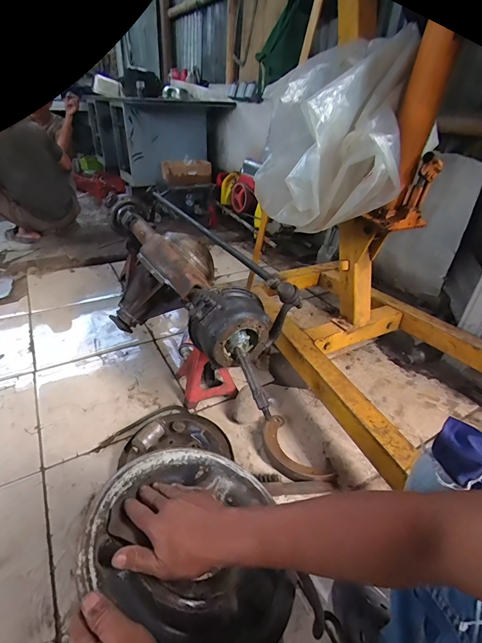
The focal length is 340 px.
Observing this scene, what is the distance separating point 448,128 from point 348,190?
0.56m

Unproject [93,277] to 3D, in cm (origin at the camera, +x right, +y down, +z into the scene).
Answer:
(-76.4, -22.9, 174.1)

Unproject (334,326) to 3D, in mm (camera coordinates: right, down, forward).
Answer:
(314, 16, 1123)

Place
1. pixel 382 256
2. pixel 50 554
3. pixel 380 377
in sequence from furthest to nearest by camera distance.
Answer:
pixel 382 256 → pixel 380 377 → pixel 50 554

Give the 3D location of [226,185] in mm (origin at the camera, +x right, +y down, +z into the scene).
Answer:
(-104, -977, 2417)

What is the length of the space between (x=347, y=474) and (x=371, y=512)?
1.971ft

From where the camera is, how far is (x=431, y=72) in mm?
650

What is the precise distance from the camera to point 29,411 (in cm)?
97.4

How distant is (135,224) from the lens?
139.2cm

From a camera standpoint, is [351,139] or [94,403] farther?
[94,403]

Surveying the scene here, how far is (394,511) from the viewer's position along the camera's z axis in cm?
30.0

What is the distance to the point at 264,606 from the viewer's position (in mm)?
403

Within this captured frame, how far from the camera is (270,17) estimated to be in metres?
1.72

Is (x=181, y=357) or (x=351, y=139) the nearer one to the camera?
(x=351, y=139)

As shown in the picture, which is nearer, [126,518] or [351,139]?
[126,518]

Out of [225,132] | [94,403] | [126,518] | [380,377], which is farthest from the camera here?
[225,132]

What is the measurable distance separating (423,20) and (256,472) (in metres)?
1.05

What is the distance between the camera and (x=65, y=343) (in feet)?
4.09

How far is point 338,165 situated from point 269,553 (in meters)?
0.72

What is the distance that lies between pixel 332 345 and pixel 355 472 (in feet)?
1.28

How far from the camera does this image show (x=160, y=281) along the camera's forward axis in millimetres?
1001

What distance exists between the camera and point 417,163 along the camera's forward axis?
2.586 ft

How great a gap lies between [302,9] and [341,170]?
125.0cm
